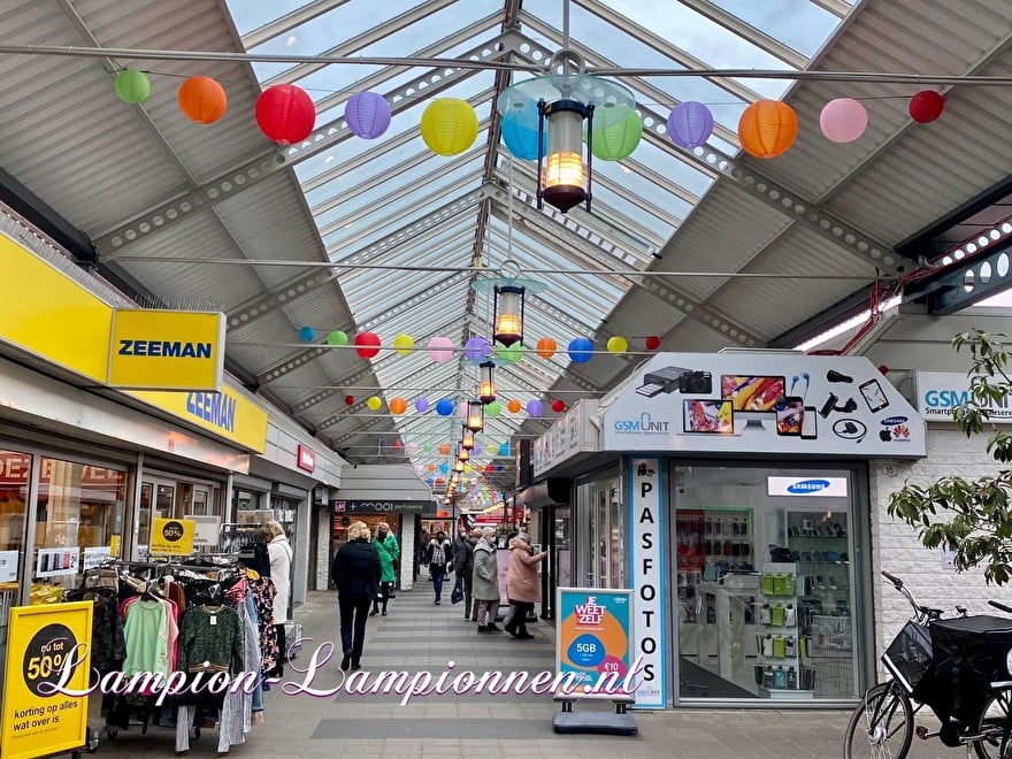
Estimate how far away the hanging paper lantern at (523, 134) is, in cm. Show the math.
Edge pixels: (528, 110), (528, 161)
Real size ≈ 27.0 cm
Apparent size = 161 − 110 = 51 px
Focal length ≈ 900 px
Distance = focal length × real size / apparent size = 900 × 27.0 / 51 = 476.5 cm
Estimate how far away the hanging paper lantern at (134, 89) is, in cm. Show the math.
Edge pixels: (114, 86), (150, 86)
Real size ≈ 25.6 cm
Apparent size = 150 − 114 = 36 px
Distance = focal length × real size / apparent size = 900 × 25.6 / 36 = 640.0 cm
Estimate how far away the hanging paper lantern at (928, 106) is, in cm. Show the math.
Edge pixels: (907, 107), (944, 107)
Real size ≈ 26.7 cm
Apparent size = 944 − 907 = 37 px
Distance = focal length × real size / apparent size = 900 × 26.7 / 37 = 649.5 cm
